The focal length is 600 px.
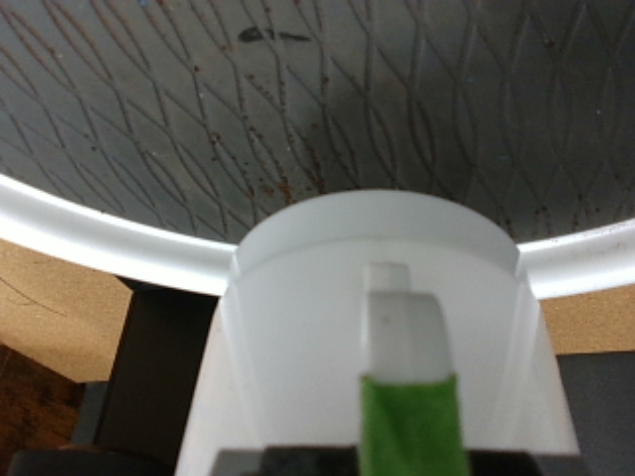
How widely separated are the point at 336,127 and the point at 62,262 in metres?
0.51

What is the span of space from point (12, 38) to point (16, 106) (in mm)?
21

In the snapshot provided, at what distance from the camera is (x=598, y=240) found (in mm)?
164

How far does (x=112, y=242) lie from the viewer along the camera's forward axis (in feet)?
0.59

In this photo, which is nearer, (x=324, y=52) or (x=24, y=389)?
(x=324, y=52)

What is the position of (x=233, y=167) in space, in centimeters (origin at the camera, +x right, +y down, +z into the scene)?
(-2.5, -1.8, 15.7)

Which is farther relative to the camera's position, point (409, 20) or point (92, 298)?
point (92, 298)

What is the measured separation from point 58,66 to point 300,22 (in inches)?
2.20

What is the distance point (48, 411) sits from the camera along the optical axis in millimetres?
826

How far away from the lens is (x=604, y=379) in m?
0.66

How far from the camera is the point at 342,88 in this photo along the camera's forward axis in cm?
13.2

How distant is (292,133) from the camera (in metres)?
0.14

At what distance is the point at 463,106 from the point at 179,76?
2.46 inches

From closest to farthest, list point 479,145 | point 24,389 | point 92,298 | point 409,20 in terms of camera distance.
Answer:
point 409,20
point 479,145
point 92,298
point 24,389

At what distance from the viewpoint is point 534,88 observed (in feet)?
0.42

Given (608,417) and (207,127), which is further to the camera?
(608,417)

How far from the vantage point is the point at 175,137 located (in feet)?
0.49

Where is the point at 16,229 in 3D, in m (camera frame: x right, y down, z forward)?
(-0.087, -0.002, 0.170)

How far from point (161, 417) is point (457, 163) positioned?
1.297ft

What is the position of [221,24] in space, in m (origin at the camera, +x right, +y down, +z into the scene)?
(-0.021, -0.042, 0.122)

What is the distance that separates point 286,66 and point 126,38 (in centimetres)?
3.3

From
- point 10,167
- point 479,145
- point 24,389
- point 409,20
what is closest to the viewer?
point 409,20

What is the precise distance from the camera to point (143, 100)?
0.461ft
